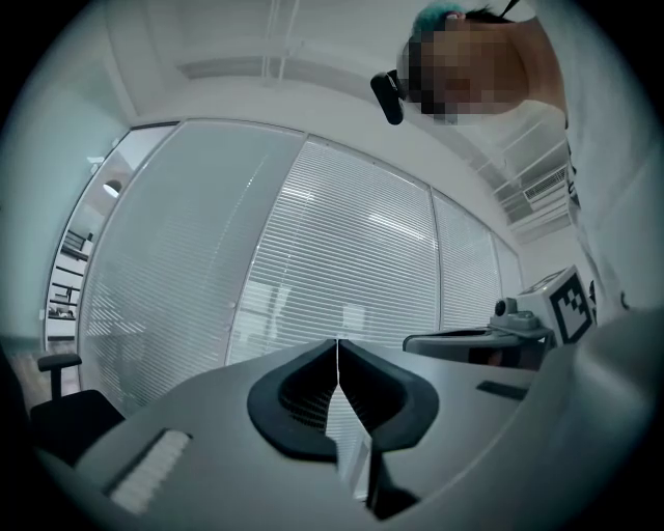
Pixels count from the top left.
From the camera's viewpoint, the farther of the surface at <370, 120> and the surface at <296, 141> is the surface at <370, 120>.
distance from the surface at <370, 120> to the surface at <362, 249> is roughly 139 cm
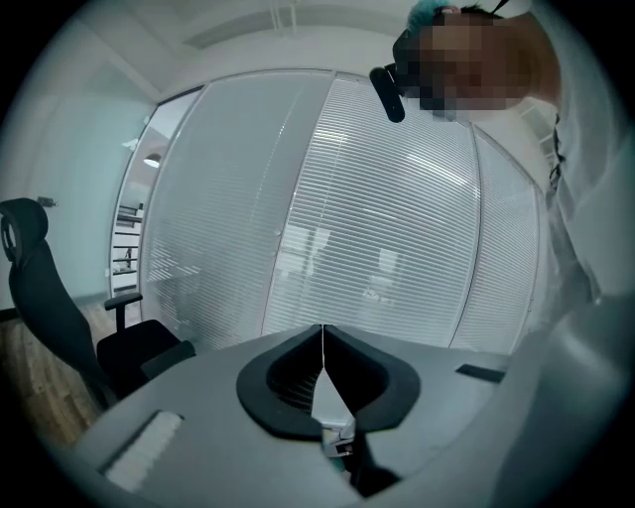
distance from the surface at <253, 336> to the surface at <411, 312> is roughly 81 cm
